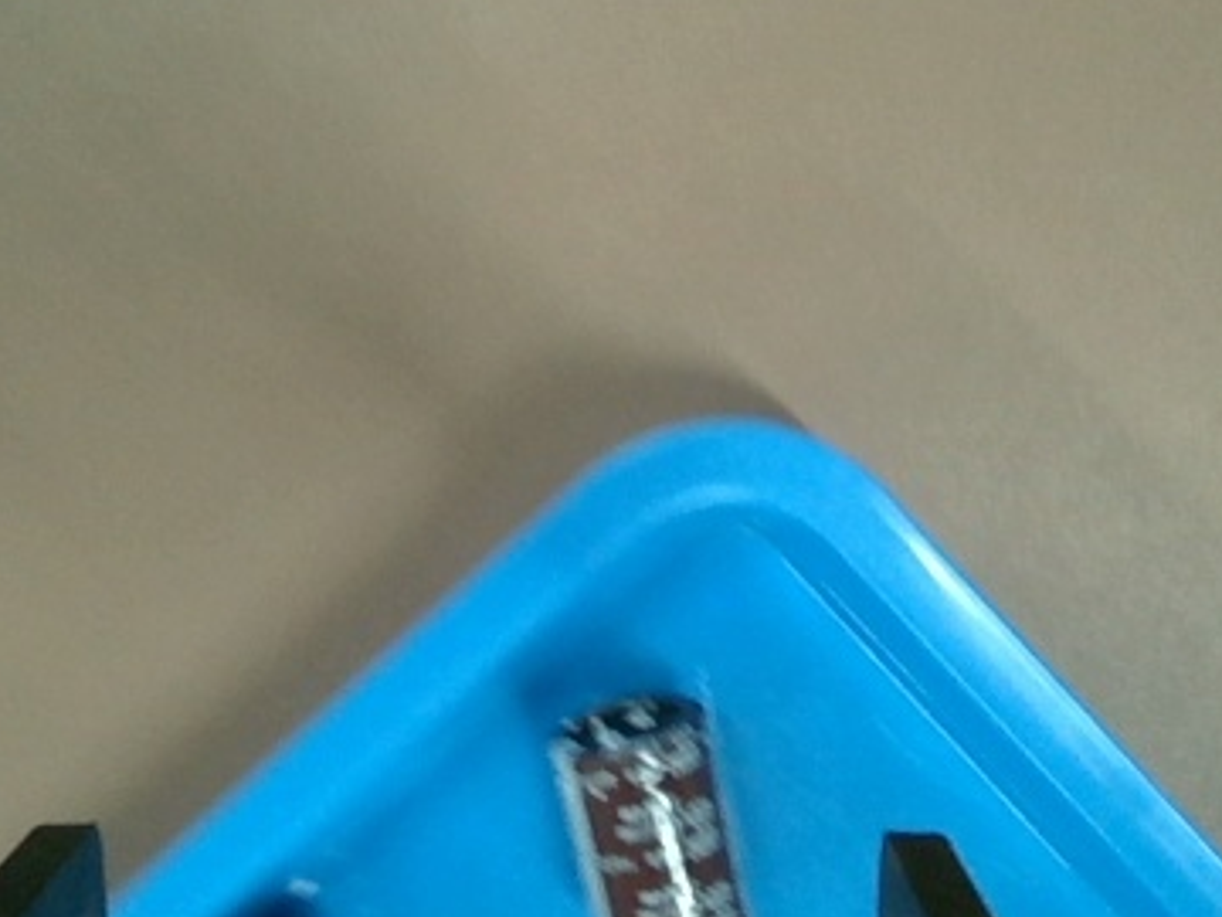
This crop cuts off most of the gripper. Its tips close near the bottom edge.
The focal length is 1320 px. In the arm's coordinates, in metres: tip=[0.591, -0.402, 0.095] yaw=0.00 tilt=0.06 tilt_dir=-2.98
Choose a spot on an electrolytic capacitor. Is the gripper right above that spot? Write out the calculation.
Electrolytic capacitor: at (636, 762)
Going straight down, the gripper lands at: (554, 669)
Offset right in the picture ≈ 0.017 m
Offset up in the picture ≈ -0.008 m
Picture right, in the arm's axes = (cos(yaw), sin(yaw)) = (cos(0.00), sin(0.00)) = (1.000, 0.000)
Picture up, in the arm's axes = (-sin(yaw), cos(yaw)) = (0.000, 1.000)
Move = offset right × picture right + offset up × picture up = 0.017 × (1.000, 0.000) + (-0.008) × (0.000, 1.000) = (0.017, -0.008) m
Target = tip + move = (0.591, -0.402) + (0.017, -0.008) = (0.608, -0.410) m
Length of the move = √(0.017² + (-0.008)²) = 0.019 m
Lined up (within 0.02 m)? 0.019 < 0.02, so yes
